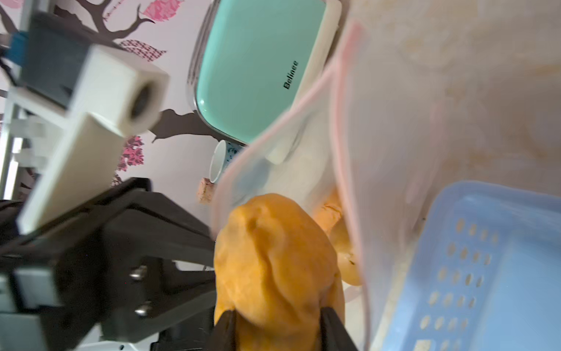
Prompt: Does the point at <240, 222> appear deeper in the image than the point at <159, 19>? Yes or no?
Response: no

Prompt: how far the point at <159, 19> from the point at <42, 167>
(Unit: millimetres) A rough figure will do. Spell it out.
Response: five hundred millimetres

Prompt: Measure the straight-line distance from the point at <53, 119> to the point at <130, 291>. (Unit: millimetres) A rough figure will do. Spell it out.
Response: eighty-two millimetres

Prompt: Distance of the point at <130, 291> from camera < 50 millimetres? Yes or no?
Response: no

Prompt: Which is the far one, the point at <42, 167> or the point at <480, 330>?
Response: the point at <480, 330>

Prompt: which of the point at <544, 157> and the point at <53, 119> does the camera see from farther away
Response: the point at <544, 157>

